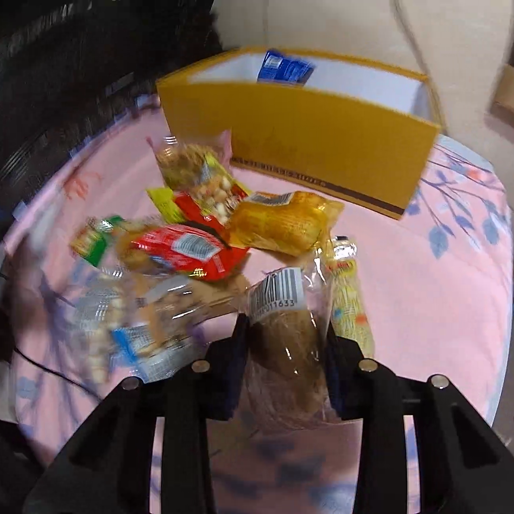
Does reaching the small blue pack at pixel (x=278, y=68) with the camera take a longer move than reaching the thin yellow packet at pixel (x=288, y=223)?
yes
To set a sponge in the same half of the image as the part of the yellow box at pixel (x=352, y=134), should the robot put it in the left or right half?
right
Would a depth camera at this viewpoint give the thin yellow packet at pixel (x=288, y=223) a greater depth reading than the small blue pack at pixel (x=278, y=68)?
no
